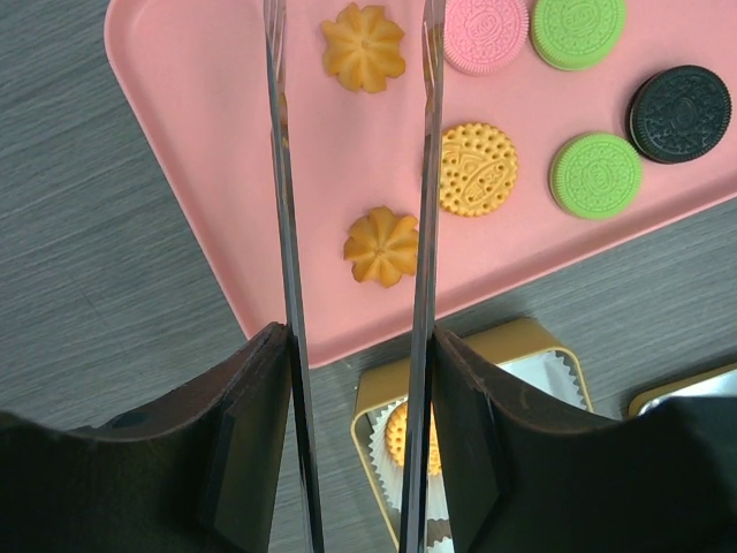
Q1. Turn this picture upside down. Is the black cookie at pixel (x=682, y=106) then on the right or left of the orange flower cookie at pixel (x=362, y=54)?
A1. left

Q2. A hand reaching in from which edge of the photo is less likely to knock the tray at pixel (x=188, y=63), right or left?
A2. right

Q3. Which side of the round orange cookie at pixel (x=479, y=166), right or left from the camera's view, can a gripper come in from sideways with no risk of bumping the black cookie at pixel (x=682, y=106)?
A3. left

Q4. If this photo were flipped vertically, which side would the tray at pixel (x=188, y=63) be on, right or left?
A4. left

